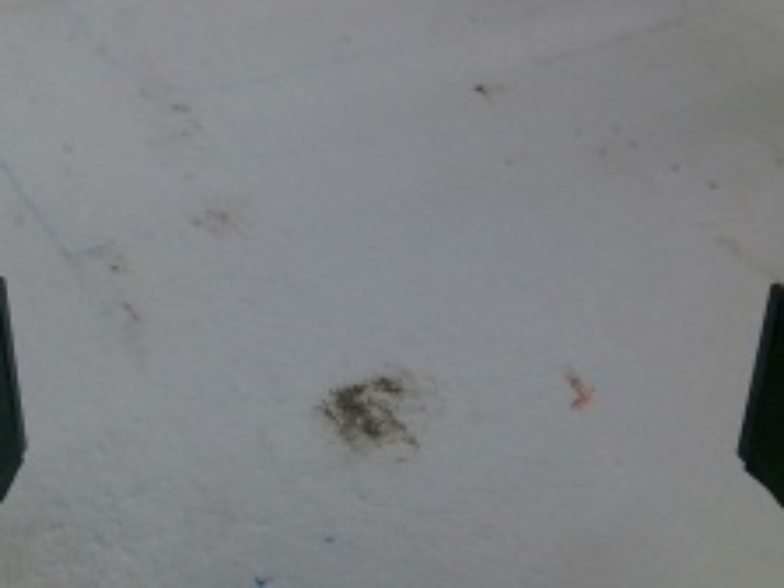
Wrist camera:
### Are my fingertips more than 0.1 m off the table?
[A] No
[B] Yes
[A]

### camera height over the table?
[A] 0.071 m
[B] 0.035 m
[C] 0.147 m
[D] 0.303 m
[C]

